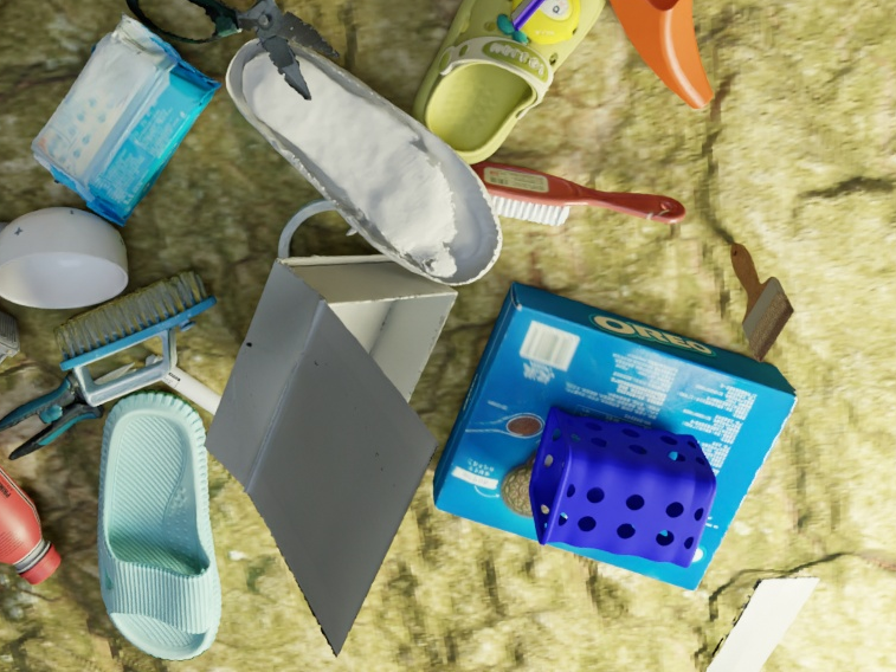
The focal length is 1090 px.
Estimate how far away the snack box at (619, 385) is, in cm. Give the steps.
Edge pixels: (468, 392), (752, 484)
Physical size ≈ 24.5 cm
Size in pixels = √((752 − 468)² + (484 − 392)²) = 299 px
Depth = focal length × physical size ÷ size in pixels = 1090 × 24.5 ÷ 299 = 89.3 cm
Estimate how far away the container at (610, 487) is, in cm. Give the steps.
Edge pixels: (531, 469), (711, 507)
Physical size ≈ 13.9 cm
Size in pixels = √((711 − 531)² + (507 − 469)²) = 184 px
Depth = focal length × physical size ÷ size in pixels = 1090 × 13.9 ÷ 184 = 82.3 cm
